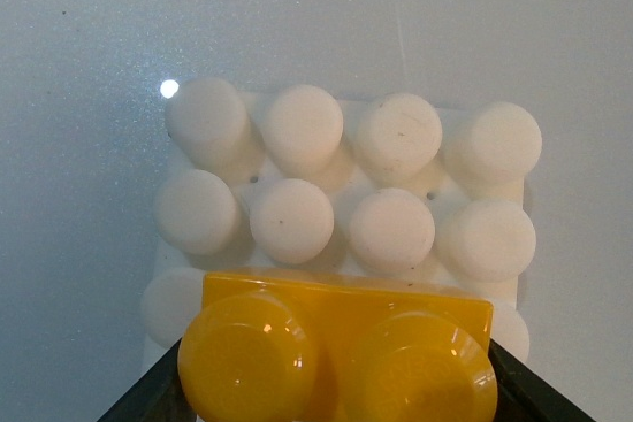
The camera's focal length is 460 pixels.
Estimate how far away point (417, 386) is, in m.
0.076
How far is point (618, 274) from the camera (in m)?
0.156
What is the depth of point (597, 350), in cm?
15.4
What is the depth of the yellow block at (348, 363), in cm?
8.0
